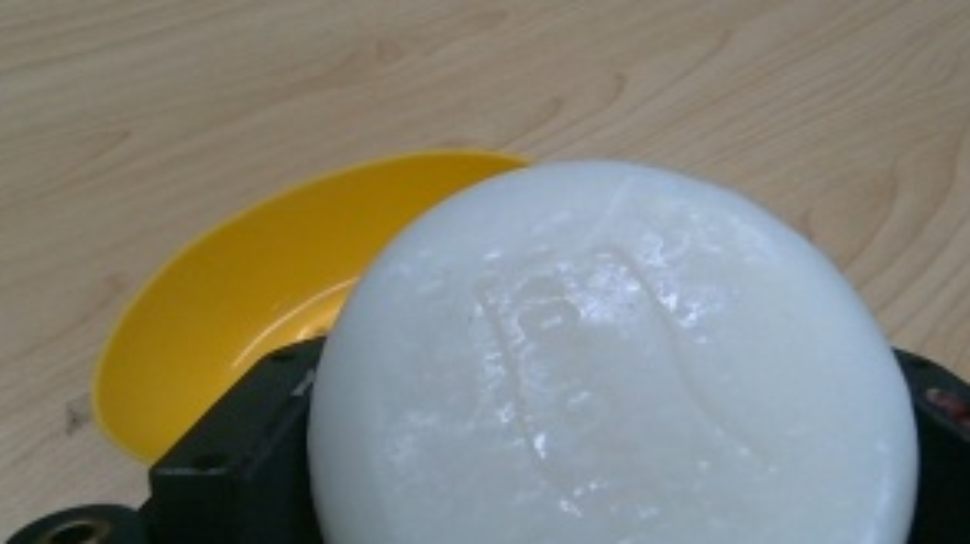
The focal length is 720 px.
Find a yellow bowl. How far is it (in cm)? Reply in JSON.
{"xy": [265, 278], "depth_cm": 18.6}
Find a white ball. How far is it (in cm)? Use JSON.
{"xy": [615, 450], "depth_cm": 6.9}
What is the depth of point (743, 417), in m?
0.070
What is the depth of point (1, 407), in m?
0.203
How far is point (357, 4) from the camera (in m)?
0.308
